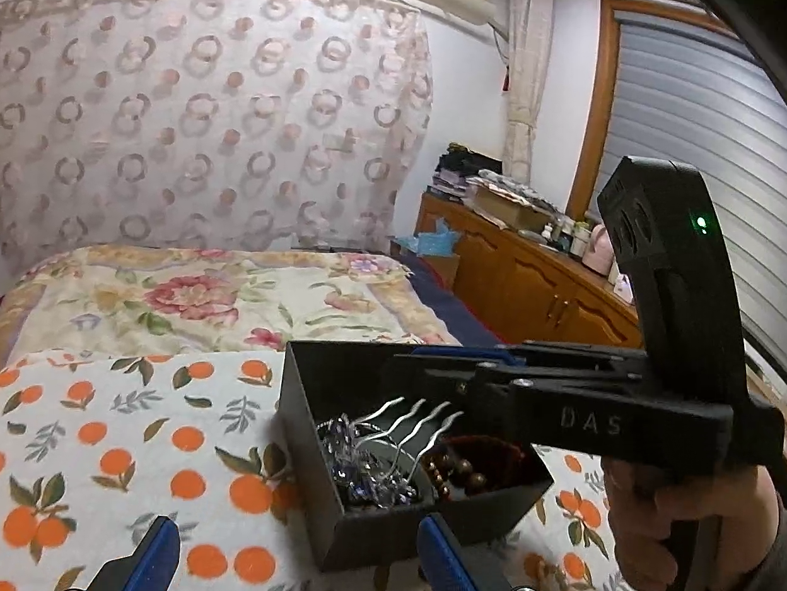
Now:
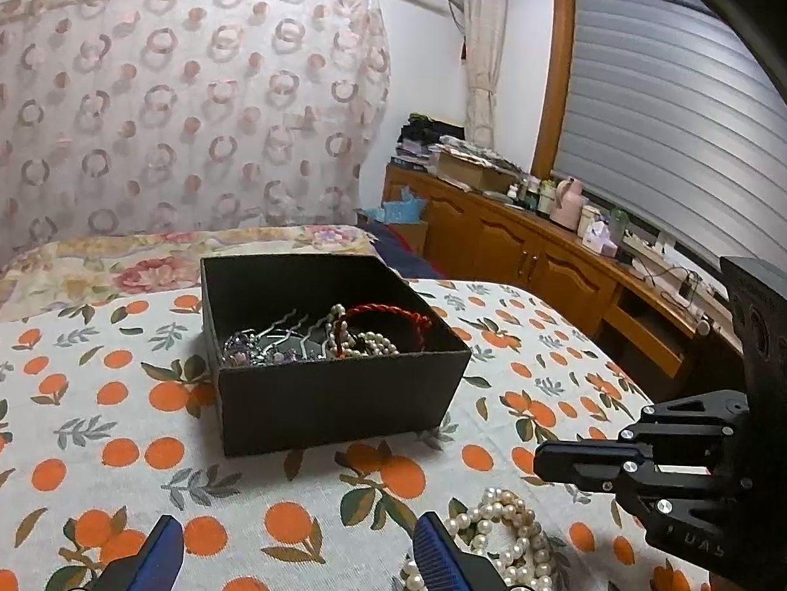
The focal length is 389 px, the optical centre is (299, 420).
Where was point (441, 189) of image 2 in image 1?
[476, 223]
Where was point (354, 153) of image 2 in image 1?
[391, 179]
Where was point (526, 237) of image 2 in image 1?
[559, 280]
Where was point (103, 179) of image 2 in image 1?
[138, 184]
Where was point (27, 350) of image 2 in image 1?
[79, 409]
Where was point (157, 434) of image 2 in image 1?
[244, 542]
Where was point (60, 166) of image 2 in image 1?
[95, 167]
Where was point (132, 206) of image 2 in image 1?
[164, 215]
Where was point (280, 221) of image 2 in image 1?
[312, 243]
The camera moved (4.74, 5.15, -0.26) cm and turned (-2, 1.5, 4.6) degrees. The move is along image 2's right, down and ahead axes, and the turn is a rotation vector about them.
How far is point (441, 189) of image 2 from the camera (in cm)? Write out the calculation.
In image 1: (476, 223)
Lens distortion: too large to triangulate
Depth ≈ 161.3 cm
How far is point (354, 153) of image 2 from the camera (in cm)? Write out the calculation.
In image 1: (391, 179)
Lens distortion: too large to triangulate
Depth ≈ 178.3 cm
